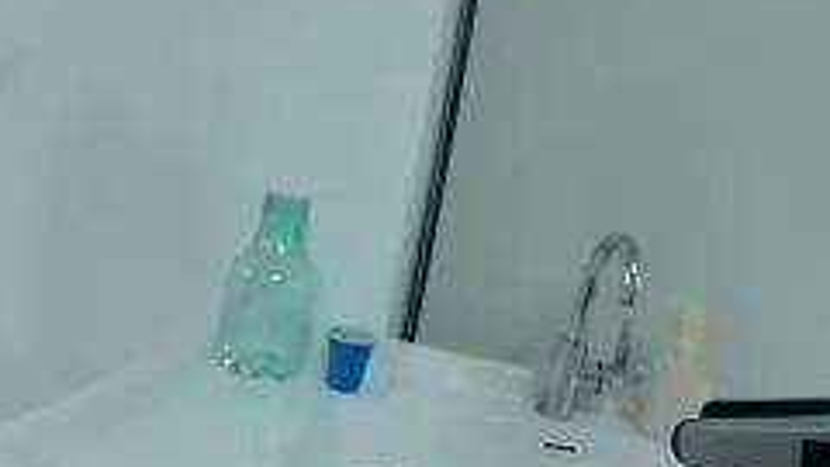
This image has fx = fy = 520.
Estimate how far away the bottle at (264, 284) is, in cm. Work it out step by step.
Real size ≈ 12.2 cm
Opposite edges: (229, 279), (321, 294)
Size in the image = sqrt((321 - 229)^2 + (294 - 279)^2) = 93 px
Distance = focal length * real size / size in the image = 520 * 12.2 / 93 = 68.2 cm
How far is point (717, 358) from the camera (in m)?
0.792
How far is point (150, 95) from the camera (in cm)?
87.3
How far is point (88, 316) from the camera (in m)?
0.910
